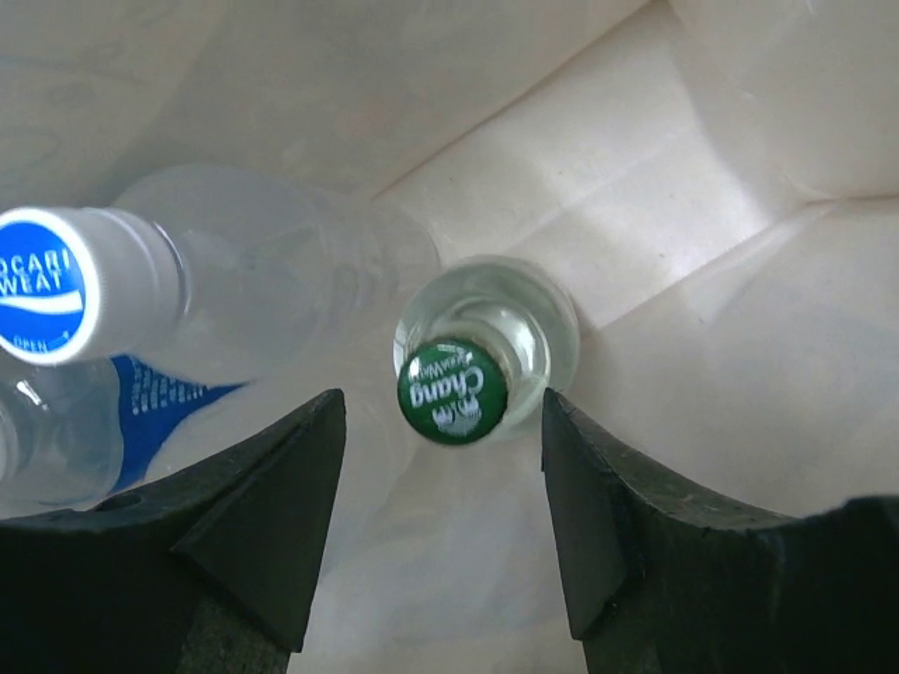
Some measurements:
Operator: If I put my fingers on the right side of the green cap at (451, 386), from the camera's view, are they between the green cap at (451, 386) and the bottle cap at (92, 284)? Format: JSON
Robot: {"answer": "no"}
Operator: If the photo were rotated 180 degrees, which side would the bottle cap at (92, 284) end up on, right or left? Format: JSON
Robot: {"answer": "right"}
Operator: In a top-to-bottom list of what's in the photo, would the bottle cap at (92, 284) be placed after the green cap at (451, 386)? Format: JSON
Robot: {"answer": "no"}
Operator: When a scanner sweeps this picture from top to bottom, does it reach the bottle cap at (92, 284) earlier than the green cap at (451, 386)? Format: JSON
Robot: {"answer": "yes"}
